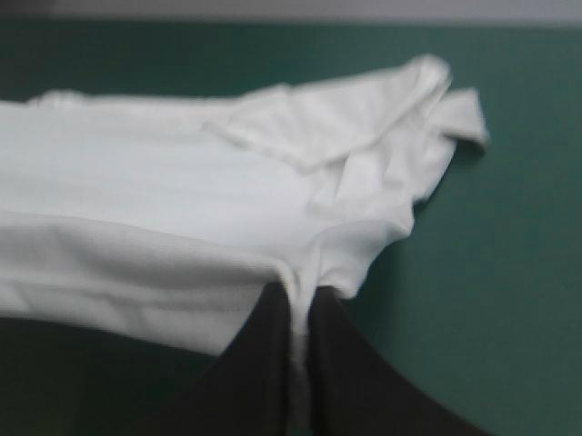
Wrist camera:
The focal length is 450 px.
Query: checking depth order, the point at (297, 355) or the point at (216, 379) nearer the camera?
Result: The point at (216, 379)
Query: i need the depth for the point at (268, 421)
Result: 0.063 m
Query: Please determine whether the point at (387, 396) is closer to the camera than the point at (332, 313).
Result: Yes
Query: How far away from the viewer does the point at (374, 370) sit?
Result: 0.078 m
